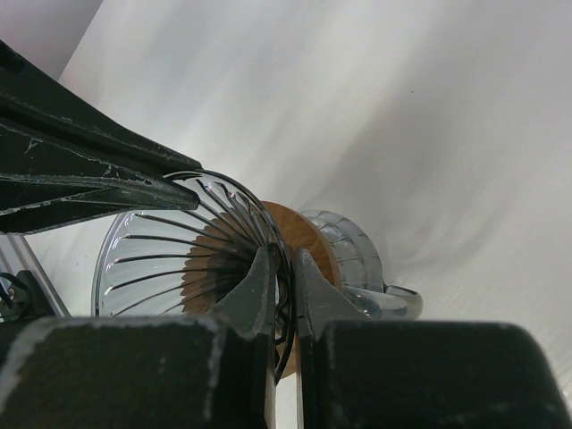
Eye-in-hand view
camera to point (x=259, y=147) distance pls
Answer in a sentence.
Point (x=259, y=147) has a depth from the camera of 33.2 cm.
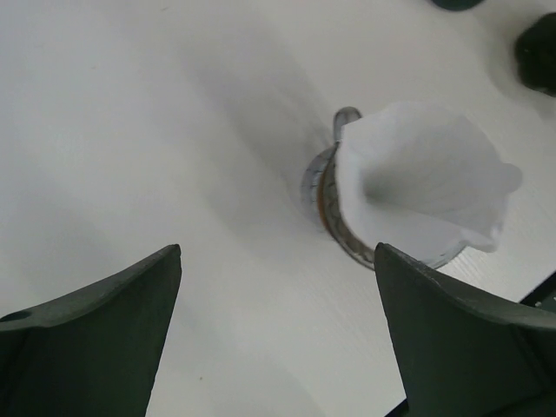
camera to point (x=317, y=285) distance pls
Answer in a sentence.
Point (x=317, y=285) has a depth from the camera of 38.6 cm.
